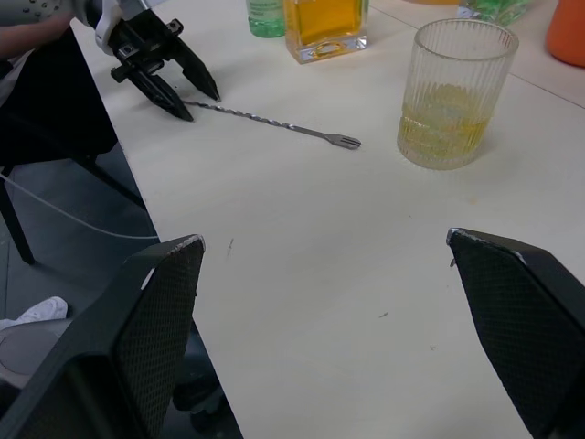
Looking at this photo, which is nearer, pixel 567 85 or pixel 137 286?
pixel 137 286

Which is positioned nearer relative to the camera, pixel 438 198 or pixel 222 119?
pixel 438 198

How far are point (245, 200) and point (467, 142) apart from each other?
182 millimetres

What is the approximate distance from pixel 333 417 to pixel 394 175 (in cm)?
18.8

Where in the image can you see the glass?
(454, 96)

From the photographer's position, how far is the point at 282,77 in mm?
408

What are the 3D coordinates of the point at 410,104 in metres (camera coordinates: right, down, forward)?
(0.096, -0.087, 0.282)

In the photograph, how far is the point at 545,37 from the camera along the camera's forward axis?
1.408 ft

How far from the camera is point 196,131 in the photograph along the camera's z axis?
34.9 cm

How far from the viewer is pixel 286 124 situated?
13.71 inches

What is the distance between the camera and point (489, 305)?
0.084 m

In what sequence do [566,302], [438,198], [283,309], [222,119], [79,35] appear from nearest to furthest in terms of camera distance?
[566,302] < [283,309] < [438,198] < [222,119] < [79,35]

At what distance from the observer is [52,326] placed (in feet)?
1.245

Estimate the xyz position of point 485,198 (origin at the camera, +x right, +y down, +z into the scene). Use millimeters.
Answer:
(149, -12, 271)

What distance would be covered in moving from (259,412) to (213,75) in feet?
1.181

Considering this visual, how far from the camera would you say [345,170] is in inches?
11.87

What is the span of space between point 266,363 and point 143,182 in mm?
190

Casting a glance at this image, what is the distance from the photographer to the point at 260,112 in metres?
0.365
